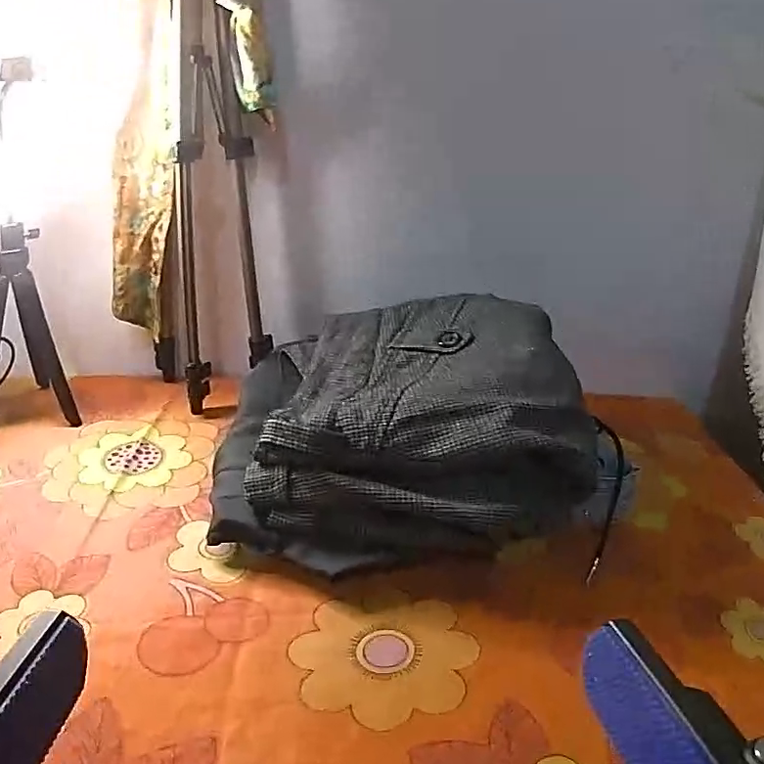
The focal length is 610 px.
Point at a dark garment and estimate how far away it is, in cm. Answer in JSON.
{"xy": [426, 425], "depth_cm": 35.9}
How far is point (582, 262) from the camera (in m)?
0.563
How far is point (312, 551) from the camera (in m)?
0.365
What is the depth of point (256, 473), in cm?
37.9
